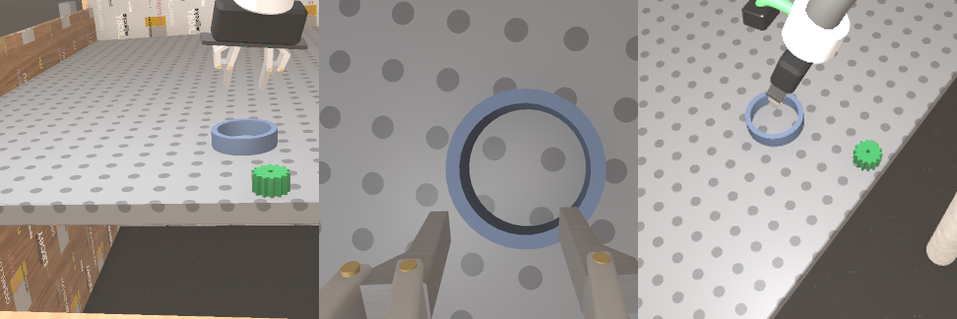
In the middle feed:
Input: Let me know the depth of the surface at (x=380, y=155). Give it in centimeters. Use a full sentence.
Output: The distance from the camera to the surface at (x=380, y=155) is 22.7cm.
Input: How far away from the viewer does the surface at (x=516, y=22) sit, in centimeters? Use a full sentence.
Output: From where the picture was taken, the surface at (x=516, y=22) is about 20.6cm away.
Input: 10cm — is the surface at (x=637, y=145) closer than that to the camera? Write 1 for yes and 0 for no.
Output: 0
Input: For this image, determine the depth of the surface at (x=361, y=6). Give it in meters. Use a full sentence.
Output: Looking through the camera, the surface at (x=361, y=6) is about 0.229m away.
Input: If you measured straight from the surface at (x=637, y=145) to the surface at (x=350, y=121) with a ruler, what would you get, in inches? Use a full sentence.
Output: A straight line from the surface at (x=637, y=145) to the surface at (x=350, y=121) would be 7.6in long.
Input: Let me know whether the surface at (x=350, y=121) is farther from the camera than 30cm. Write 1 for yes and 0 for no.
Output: 0
